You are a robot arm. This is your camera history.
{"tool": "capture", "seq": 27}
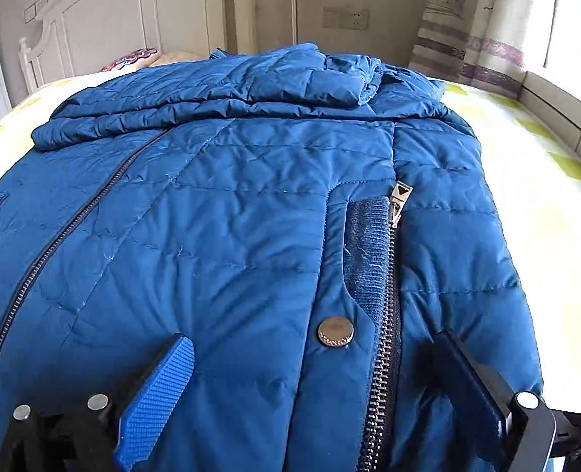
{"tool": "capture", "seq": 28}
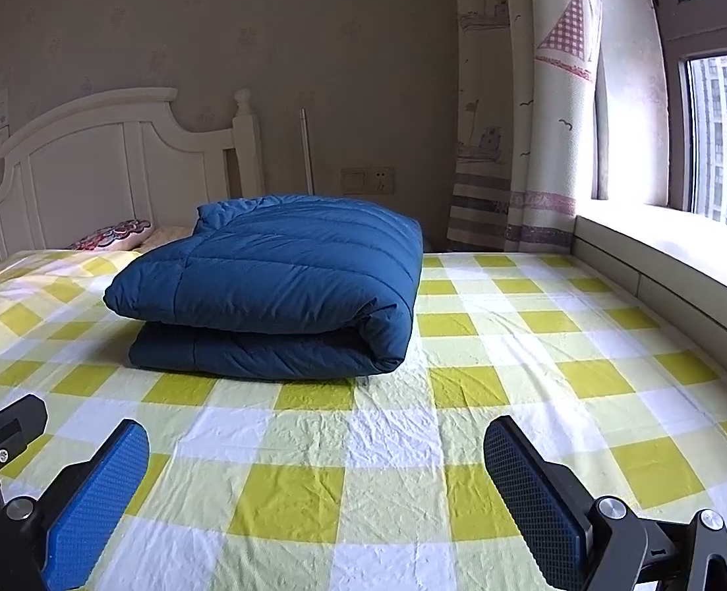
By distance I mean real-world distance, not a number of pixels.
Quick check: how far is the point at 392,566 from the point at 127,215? 60.6 inches
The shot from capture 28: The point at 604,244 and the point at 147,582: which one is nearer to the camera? the point at 147,582
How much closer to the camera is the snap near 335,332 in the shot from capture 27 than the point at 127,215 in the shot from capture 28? 48.2 inches
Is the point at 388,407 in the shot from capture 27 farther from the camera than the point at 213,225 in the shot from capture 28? no
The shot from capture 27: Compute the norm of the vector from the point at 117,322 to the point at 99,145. 8.5 inches
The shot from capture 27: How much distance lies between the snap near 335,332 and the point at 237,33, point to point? 50.1 inches
